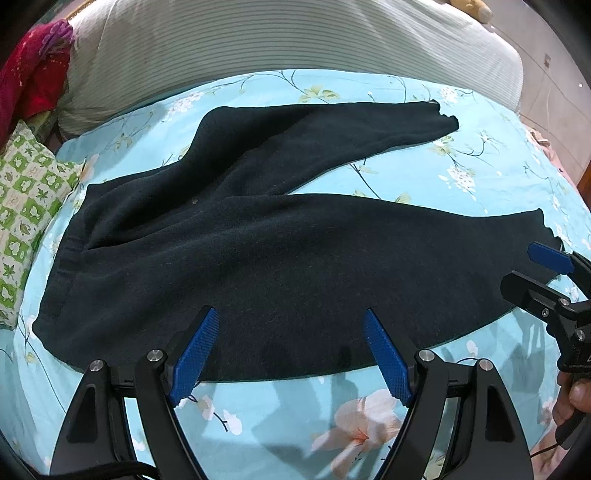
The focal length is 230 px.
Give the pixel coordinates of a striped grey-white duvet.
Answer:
[296, 41]

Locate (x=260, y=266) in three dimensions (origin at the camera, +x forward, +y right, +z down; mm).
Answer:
(170, -23, 15)

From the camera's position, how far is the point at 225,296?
0.518 ft

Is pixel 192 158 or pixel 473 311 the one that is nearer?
pixel 473 311

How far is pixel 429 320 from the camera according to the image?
14.4cm

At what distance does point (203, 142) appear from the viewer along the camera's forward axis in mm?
228

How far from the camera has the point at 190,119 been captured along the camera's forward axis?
0.316 metres

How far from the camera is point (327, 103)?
316mm

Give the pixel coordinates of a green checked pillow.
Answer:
(26,207)

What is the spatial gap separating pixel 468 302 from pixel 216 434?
21.9 cm

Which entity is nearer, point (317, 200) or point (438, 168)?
point (317, 200)

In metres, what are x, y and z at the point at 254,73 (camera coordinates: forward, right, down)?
(0.351, -0.073, -0.344)

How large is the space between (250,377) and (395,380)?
0.313 feet

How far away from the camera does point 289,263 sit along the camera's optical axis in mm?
172

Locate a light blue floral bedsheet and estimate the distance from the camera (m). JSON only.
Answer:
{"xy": [480, 177], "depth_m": 0.237}

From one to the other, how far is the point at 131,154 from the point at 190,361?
37.7 centimetres

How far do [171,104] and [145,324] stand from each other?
16.23 inches

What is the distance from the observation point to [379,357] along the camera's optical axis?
3.45 inches

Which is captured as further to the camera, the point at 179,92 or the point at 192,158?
the point at 179,92

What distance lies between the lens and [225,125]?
0.236 m
